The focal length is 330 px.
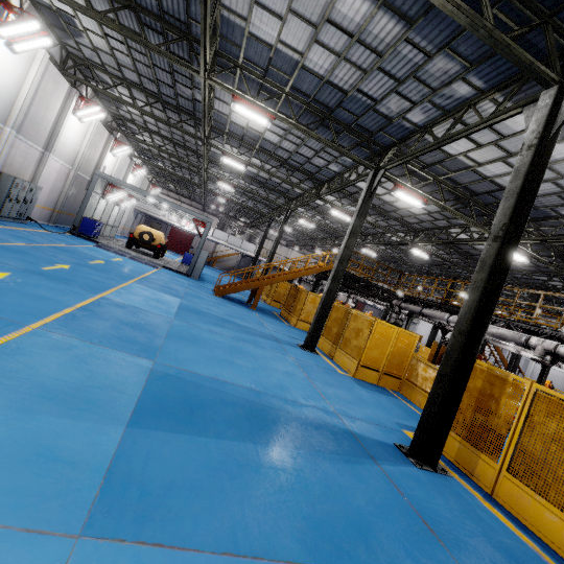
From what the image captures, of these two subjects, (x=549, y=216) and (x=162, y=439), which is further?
(x=549, y=216)

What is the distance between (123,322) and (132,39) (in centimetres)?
980

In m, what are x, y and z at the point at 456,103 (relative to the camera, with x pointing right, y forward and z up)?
(5.30, 9.65, 5.39)

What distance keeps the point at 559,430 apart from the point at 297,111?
44.5ft

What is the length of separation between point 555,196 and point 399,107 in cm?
725

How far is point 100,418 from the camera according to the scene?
4.14 metres

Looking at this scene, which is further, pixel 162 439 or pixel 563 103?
pixel 563 103

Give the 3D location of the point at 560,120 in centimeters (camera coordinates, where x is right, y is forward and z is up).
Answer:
(551, 620, 319)

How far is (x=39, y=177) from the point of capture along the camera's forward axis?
19.3 m

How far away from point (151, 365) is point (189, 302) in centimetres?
820

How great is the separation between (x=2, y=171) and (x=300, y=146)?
47.0 ft

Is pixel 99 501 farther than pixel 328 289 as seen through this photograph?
No

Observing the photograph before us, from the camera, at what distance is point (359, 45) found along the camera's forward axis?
9.04 meters

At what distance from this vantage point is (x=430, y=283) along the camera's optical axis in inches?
1691

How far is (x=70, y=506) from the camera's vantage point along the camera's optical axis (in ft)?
9.32

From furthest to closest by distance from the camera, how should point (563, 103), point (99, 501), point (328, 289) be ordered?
point (328, 289), point (563, 103), point (99, 501)

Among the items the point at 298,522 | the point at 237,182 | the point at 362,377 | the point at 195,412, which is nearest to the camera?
the point at 298,522

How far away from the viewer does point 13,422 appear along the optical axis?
3548 millimetres

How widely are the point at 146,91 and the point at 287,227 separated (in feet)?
65.7

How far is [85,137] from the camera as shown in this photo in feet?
75.5

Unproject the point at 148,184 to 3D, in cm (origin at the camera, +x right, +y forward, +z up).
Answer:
(-1798, 4637, 1341)

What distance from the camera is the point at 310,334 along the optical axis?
1369 centimetres

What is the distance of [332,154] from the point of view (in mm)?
16688
